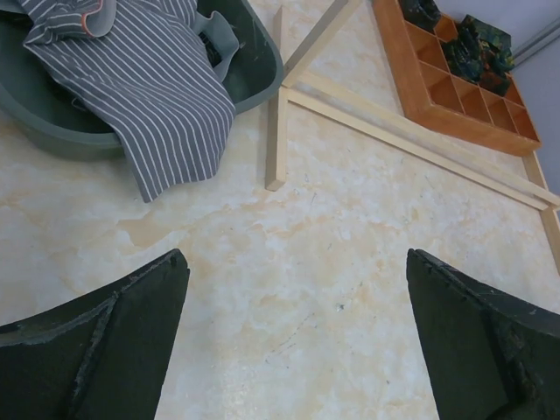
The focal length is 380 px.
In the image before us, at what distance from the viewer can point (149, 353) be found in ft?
0.367

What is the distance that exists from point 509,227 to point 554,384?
2.155 ft

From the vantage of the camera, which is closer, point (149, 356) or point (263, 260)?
point (149, 356)

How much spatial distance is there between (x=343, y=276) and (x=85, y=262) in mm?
243

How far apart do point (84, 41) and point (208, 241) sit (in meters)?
0.189

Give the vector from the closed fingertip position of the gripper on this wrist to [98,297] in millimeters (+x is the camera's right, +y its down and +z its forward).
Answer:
(-52, 3, -53)

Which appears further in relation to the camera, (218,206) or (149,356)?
(218,206)

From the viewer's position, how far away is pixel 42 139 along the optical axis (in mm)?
264

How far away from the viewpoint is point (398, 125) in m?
0.495

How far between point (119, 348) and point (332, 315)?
302 mm

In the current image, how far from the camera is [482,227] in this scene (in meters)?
0.578

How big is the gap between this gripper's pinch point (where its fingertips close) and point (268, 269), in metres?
0.212

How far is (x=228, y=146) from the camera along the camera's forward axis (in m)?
0.389

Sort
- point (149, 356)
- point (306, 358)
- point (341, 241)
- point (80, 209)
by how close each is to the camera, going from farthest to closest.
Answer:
point (341, 241), point (306, 358), point (80, 209), point (149, 356)

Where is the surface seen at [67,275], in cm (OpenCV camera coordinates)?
(-15.1, 4.6, 27.4)

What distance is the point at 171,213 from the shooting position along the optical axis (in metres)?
0.331

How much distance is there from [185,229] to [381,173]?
0.282m

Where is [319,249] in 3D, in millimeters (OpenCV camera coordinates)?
(42, 42, 397)

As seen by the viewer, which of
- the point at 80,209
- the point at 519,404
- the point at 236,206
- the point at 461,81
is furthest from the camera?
the point at 461,81

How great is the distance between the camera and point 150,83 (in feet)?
1.027

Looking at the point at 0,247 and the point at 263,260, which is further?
the point at 263,260

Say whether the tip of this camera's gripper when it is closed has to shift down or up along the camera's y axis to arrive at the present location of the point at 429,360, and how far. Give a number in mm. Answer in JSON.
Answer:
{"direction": "down", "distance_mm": 31}

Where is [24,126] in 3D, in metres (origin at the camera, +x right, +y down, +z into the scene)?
(-0.164, -0.054, 0.247)

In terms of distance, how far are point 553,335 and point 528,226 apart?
0.717m

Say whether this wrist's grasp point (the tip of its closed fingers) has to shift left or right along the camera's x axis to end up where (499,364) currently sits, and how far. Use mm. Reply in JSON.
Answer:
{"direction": "right", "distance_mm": 41}

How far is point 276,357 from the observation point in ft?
1.077

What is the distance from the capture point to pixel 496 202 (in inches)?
24.87
